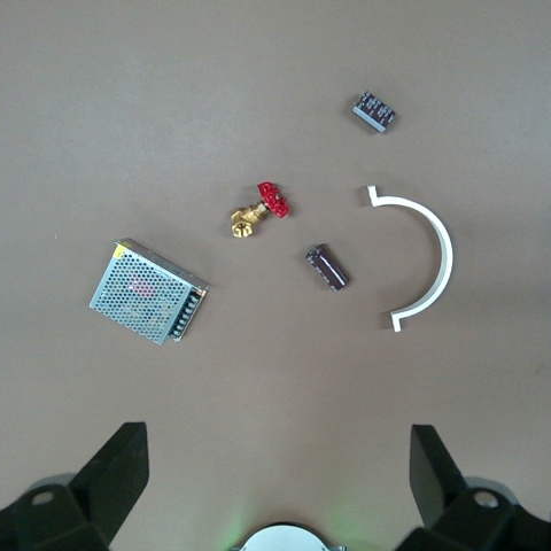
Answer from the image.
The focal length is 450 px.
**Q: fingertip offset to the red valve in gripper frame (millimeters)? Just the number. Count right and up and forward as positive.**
[-31, 126, 394]

